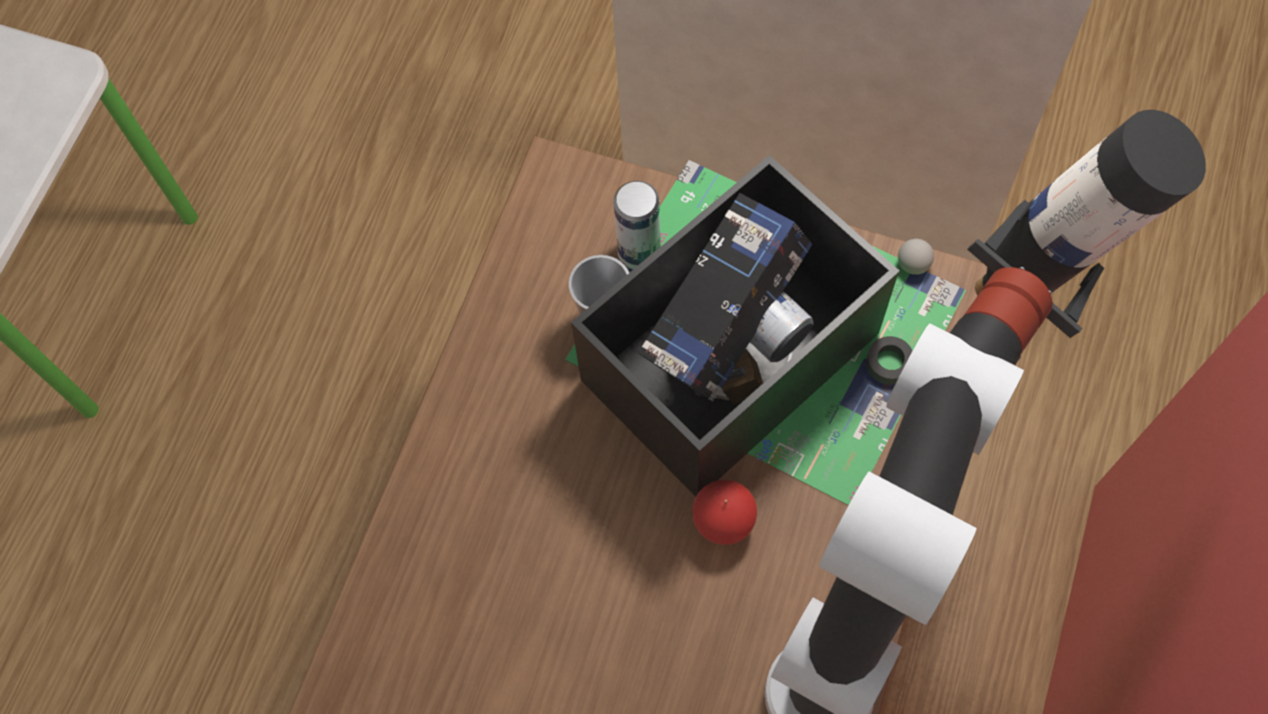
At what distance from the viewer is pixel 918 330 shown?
171.5 cm

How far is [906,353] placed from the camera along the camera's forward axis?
5.522 feet

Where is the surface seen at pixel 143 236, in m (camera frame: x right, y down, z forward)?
(-0.857, -0.211, 2.509)

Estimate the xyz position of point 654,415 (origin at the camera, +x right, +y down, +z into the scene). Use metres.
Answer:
(0.022, 0.062, 1.535)

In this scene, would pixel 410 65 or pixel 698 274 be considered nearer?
pixel 698 274

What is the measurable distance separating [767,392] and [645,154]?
1.005m

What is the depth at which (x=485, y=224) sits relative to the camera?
2.499 meters

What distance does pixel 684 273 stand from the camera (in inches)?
65.78

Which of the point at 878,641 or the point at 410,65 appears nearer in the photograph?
the point at 878,641

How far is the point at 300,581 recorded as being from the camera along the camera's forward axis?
7.426 feet

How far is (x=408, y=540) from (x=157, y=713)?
2.632 ft

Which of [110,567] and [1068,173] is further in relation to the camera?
[110,567]

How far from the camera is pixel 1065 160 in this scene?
2.514 meters

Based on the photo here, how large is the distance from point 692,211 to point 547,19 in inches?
39.72

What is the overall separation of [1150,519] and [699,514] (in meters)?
0.646

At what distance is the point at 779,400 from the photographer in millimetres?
1584

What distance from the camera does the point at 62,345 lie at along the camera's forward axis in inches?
95.78

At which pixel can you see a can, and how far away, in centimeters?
(637,222), 163.8 centimeters
